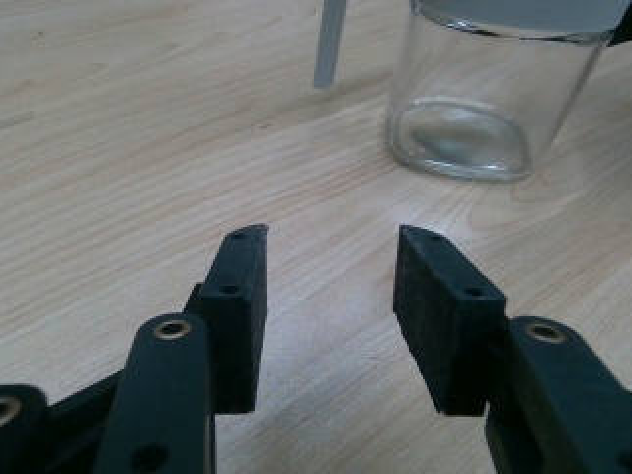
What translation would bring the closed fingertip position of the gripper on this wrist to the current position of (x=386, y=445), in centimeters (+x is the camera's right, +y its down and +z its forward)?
(1.7, 5.2, 0.8)

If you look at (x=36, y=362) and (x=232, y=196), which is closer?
(x=36, y=362)

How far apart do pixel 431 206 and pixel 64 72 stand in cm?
23.0

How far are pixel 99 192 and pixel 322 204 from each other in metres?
0.098

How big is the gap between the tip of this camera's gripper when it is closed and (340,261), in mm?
52

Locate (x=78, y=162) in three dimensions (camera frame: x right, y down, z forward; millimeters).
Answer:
(-112, -35, 194)

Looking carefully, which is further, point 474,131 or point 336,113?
point 336,113

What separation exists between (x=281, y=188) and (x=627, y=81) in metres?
0.241

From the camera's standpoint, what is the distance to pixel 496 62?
0.578 ft

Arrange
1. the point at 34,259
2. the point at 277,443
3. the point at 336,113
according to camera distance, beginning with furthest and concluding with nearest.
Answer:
the point at 336,113 > the point at 34,259 > the point at 277,443

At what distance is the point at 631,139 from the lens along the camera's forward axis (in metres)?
0.235

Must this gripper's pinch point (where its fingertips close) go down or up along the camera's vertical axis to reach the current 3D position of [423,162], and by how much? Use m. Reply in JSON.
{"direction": "up", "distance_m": 0.041}

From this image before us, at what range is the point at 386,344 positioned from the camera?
0.142 meters

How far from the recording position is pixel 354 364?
136 mm

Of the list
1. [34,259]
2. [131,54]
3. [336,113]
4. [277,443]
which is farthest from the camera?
[131,54]

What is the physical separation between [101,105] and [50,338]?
0.145 metres

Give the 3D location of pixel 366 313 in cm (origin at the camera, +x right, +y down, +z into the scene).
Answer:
(1.7, 2.6, 15.0)

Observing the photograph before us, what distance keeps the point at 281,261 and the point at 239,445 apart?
67mm

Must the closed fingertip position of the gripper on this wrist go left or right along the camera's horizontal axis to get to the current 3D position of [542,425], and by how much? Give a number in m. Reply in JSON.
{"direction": "right", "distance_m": 0.026}

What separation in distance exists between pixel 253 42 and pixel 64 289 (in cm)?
21.4

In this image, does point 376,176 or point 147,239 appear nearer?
point 147,239

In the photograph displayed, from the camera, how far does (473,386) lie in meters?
0.076

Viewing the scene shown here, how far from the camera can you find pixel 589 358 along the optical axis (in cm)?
6.3

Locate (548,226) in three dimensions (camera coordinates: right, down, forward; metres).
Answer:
(0.098, -0.005, 0.185)

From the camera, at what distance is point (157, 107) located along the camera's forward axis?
0.750 ft

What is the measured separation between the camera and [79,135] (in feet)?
0.683

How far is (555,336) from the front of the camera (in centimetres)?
6.8
